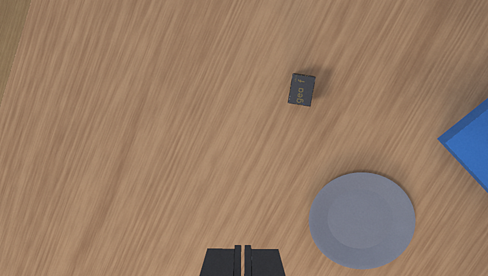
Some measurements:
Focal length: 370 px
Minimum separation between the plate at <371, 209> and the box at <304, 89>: 109 mm
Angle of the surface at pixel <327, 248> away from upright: 68°
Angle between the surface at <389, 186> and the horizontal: 22°
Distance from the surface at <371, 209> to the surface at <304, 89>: 207 mm
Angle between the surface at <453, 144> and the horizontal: 0°
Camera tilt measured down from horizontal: 76°
